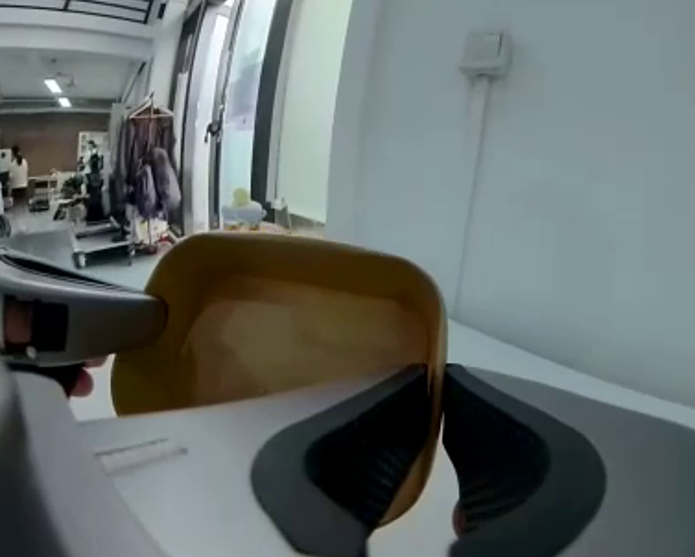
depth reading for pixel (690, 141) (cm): 16.6
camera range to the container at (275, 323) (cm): 16.8
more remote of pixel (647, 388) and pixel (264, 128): pixel (264, 128)
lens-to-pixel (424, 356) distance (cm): 13.7
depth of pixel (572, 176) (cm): 32.2
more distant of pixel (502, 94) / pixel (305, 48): pixel (305, 48)
